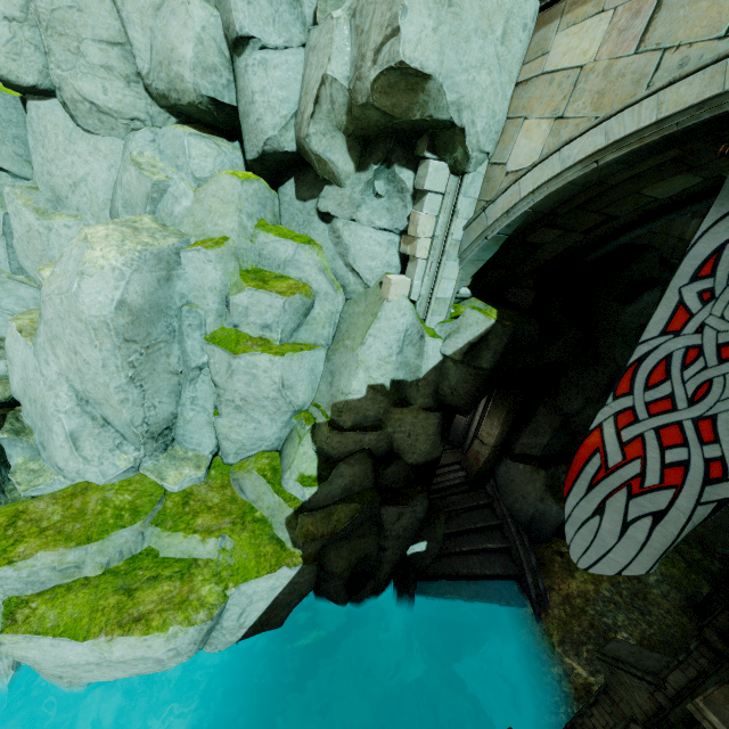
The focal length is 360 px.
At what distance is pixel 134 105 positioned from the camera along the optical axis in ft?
27.3

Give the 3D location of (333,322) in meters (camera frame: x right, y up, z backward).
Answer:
(-0.74, 0.98, -8.59)

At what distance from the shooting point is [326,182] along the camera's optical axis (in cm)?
792

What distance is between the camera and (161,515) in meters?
7.75

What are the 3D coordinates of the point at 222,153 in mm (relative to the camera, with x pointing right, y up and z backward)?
(-3252, 4846, -8359)

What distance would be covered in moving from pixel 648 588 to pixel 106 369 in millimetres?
15381

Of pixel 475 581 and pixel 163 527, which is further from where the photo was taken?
pixel 475 581

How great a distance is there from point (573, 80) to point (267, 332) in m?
6.79

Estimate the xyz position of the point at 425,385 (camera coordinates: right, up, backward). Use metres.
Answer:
(1.36, -0.47, -8.16)

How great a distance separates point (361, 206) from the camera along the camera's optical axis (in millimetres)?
7449

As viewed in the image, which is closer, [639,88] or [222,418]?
[639,88]

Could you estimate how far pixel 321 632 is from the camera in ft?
31.0

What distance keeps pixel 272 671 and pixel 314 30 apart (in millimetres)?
13476

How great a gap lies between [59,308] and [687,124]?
9616 mm

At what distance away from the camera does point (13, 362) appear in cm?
813

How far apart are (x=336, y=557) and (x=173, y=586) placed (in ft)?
11.1

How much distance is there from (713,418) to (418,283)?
198 inches

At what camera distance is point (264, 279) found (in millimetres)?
8086

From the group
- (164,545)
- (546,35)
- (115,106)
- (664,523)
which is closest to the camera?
(664,523)

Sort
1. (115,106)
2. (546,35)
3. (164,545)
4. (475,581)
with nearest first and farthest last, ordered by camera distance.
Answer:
(546,35) < (164,545) < (115,106) < (475,581)

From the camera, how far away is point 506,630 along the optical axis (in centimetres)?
1001

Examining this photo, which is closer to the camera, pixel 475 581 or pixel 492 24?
pixel 492 24

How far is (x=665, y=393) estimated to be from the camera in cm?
434
